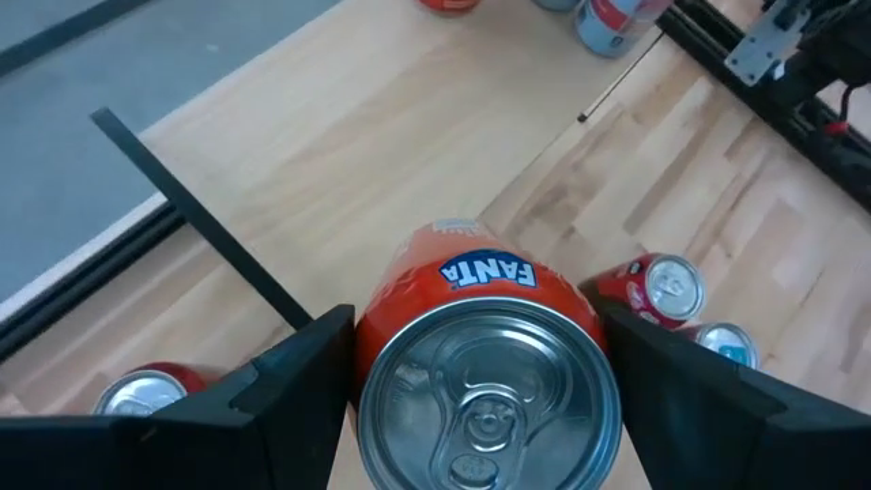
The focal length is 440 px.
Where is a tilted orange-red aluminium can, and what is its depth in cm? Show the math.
Pixel: (477, 368)
Edge pixels: (355, 354), (604, 354)
Size in pixels = 604 - 355 = 249 px
Physical size ≈ 5.1 cm
Depth = focal length * physical size / size in pixels = 440 * 5.1 / 249 = 9.0 cm
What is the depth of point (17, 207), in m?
1.158
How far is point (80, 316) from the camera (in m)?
0.380
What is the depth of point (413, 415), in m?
0.090
